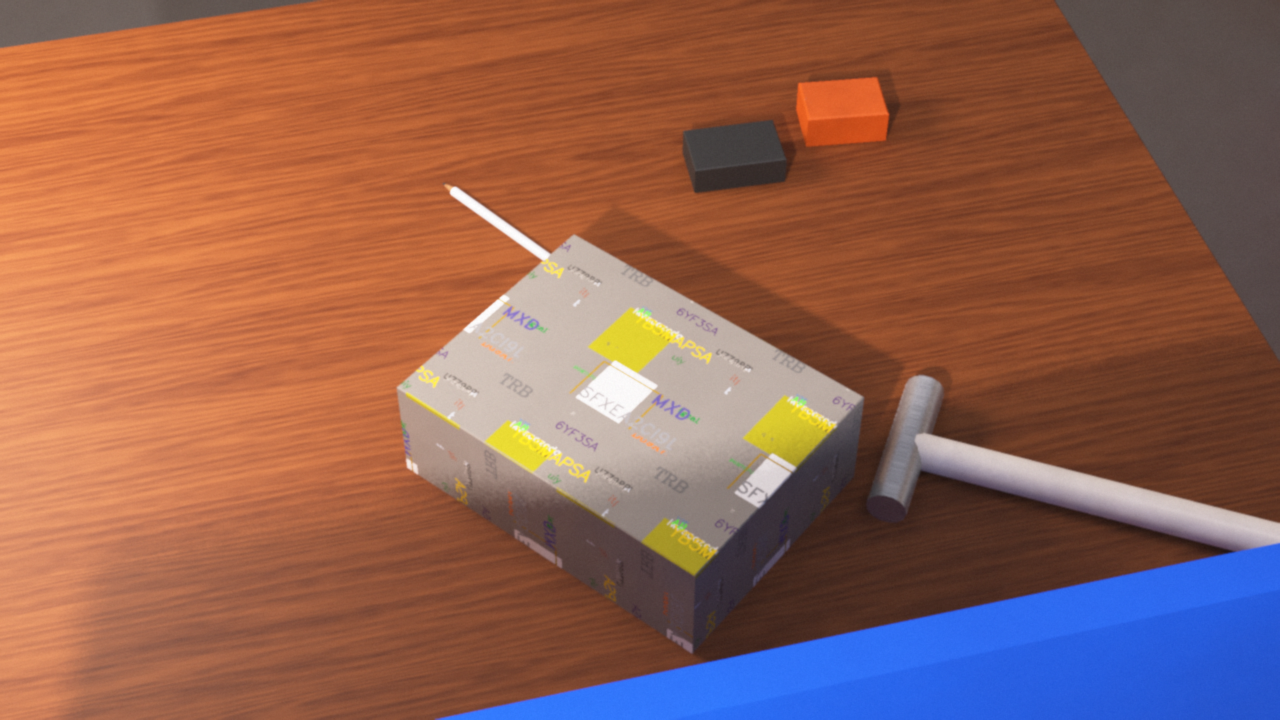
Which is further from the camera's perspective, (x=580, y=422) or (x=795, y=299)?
(x=795, y=299)

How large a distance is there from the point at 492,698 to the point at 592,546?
11.1 centimetres

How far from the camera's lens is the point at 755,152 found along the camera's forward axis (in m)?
1.511

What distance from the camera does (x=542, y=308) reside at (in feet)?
4.331

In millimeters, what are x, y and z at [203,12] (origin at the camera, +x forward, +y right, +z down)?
(3092, -680, -542)

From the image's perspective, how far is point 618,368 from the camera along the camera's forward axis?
1284mm

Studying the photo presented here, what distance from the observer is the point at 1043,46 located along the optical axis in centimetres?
163.5

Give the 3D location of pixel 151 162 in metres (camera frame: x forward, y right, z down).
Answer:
(1.539, -0.379, -0.153)

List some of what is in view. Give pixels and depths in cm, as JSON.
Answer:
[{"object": "block", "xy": [842, 112], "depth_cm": 153.4}, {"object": "pen", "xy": [497, 222], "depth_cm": 148.5}]

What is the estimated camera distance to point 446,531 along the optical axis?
130.0cm

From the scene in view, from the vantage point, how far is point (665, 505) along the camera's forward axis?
120.9 cm

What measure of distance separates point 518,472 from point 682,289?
26.5 centimetres

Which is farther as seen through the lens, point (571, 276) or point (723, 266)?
point (723, 266)

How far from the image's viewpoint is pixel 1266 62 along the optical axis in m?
3.015

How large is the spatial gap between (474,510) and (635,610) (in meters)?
0.135

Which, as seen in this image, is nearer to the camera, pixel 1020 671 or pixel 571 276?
pixel 1020 671

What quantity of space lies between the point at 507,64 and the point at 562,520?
0.514 m

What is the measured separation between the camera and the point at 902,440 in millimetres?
1318
